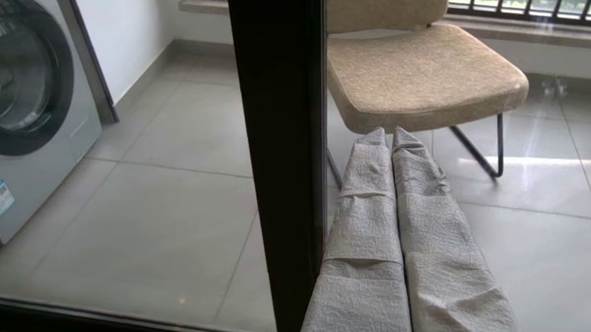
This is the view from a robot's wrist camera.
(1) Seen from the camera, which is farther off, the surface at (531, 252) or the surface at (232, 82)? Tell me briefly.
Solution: That would be the surface at (232, 82).
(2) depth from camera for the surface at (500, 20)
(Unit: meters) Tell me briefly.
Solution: I'd estimate 1.98m.
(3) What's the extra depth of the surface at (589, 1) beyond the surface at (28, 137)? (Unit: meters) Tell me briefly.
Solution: About 0.38m.
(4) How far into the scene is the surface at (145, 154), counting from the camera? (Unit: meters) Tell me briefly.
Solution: That's 1.85m.
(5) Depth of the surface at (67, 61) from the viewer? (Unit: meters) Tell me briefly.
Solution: It's roughly 1.65m from the lens.
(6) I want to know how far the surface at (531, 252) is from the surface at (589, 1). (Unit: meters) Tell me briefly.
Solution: About 1.24m apart.
